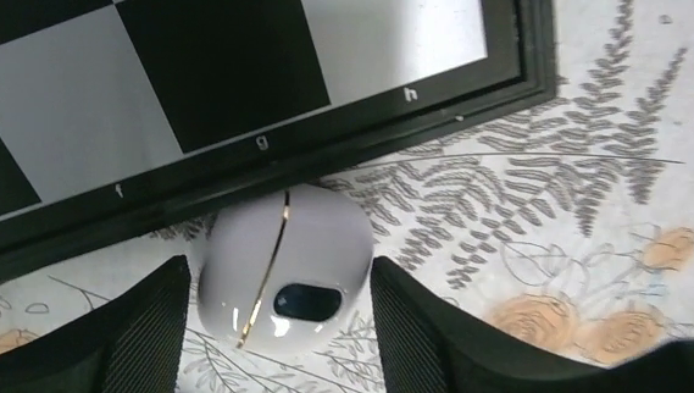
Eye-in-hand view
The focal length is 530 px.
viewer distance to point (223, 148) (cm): 11.8
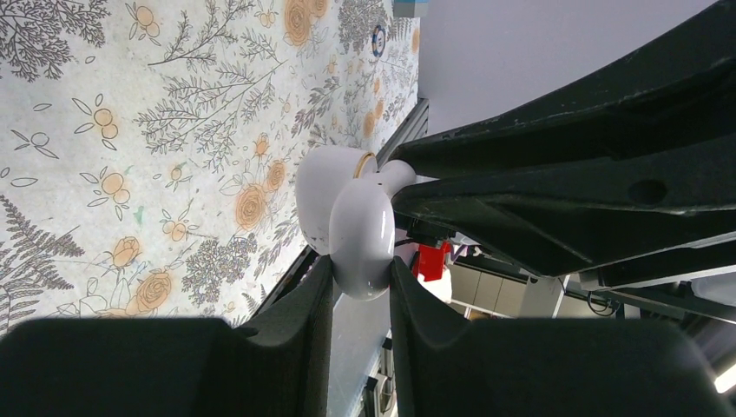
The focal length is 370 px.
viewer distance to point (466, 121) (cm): 81.0
